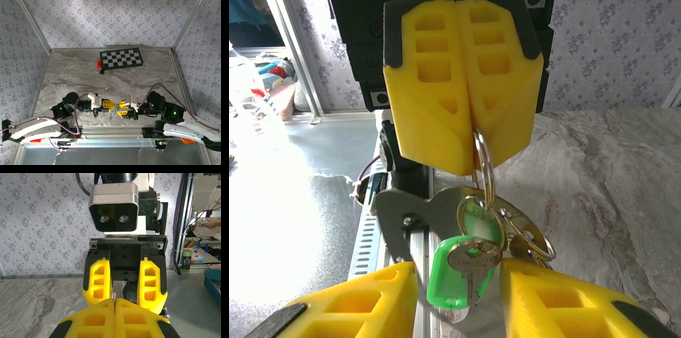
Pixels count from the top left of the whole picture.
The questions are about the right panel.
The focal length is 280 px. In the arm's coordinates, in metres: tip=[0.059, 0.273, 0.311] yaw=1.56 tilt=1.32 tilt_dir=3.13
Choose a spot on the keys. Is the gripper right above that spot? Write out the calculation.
Keys: at (473, 256)
Spot straight below the gripper: (459, 273)
Gap right in the picture ≈ 0.004 m
Gap up in the picture ≈ 0.002 m
Picture right, in the arm's axes = (cos(yaw), sin(yaw)) = (cos(1.56), sin(1.56)) = (0.011, 1.000)
Picture up, in the arm's axes = (-sin(yaw), cos(yaw)) = (-1.000, 0.011)
Move = gap right * picture right + gap up * picture up = 0.004 * (0.011, 1.000) + 0.002 * (-1.000, 0.011) = (-0.002, 0.004) m
Target = tip + move = (0.059, 0.273) + (-0.002, 0.004) = (0.057, 0.277) m
Distance to move = sqrt((-0.002)^2 + 0.004^2) = 0.004 m
Lined up (within 0.02 m)? 0.004 < 0.02, so yes
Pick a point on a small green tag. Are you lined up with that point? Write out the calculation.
Small green tag: at (449, 282)
Spot straight below the gripper: (459, 273)
Gap right in the picture ≈ -0.004 m
Gap up in the picture ≈ 0.000 m
Picture right, in the arm's axes = (cos(yaw), sin(yaw)) = (cos(1.56), sin(1.56)) = (0.011, 1.000)
Picture up, in the arm's axes = (-sin(yaw), cos(yaw)) = (-1.000, 0.011)
Move = gap right * picture right + gap up * picture up = -0.004 * (0.011, 1.000) + 0.000 * (-1.000, 0.011) = (0.000, -0.004) m
Target = tip + move = (0.059, 0.273) + (0.000, -0.004) = (0.059, 0.269) m
Distance to move = sqrt(0.000^2 + (-0.004)^2) = 0.004 m
Lined up (within 0.02 m)? 0.004 < 0.02, so yes
